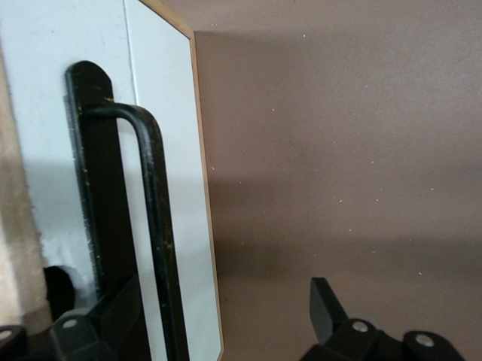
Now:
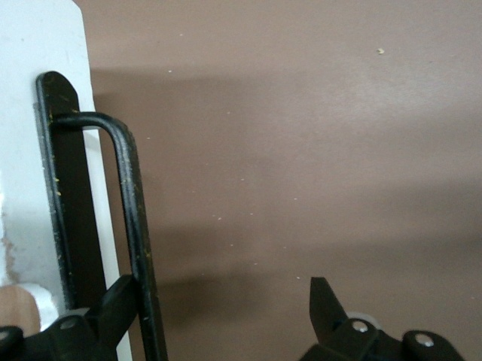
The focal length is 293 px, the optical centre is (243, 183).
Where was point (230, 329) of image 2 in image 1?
hidden
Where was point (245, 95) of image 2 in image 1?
[388, 67]
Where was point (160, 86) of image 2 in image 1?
[291, 53]
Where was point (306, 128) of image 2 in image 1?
[460, 110]
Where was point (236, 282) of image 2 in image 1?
[349, 267]
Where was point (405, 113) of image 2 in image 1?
out of view
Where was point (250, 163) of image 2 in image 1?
[383, 145]
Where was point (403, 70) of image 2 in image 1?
out of view
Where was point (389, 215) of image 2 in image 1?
out of view
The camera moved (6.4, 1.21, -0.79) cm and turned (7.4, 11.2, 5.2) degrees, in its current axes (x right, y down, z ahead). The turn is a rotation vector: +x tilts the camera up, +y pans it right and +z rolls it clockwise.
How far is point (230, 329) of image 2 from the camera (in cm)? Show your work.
Match in image 1: hidden, so can't triangulate
Depth by eye: about 29.9 cm
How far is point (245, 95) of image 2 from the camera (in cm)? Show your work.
Match in image 1: (388, 67)
Lens distortion: small
Without the rotation = (388, 67) rotated by (-7.4, -11.2, -5.2) degrees = (310, 106)
Disparity in x = 310 - 245 = 65 px
Pixels from centre = 310 - 243 = 67 px
Depth = (focal length * move right - pixels from centre * move ahead) / disparity = (293 * 6.4 - 67 * (-0.79)) / 65 = (1875.2 - (-52.93)) / 65 = 1928.13 / 65 = 29.7 cm
